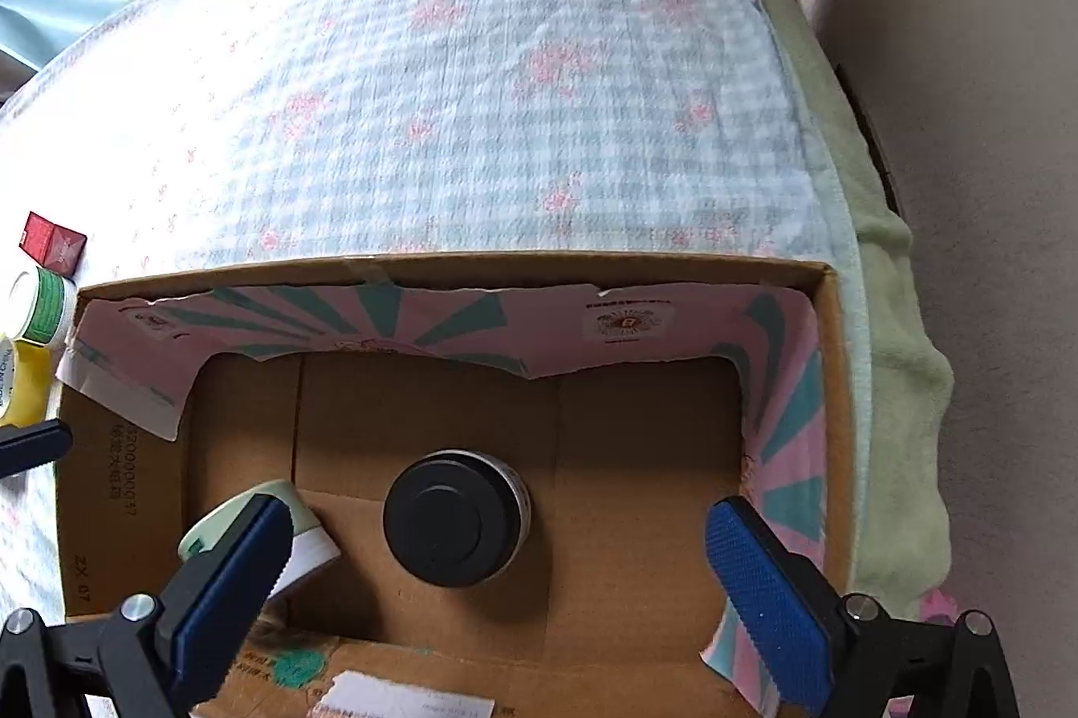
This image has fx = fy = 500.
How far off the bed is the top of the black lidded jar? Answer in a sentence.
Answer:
Its top is 47 mm up.
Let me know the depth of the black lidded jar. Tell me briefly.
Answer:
Maybe 176 mm.
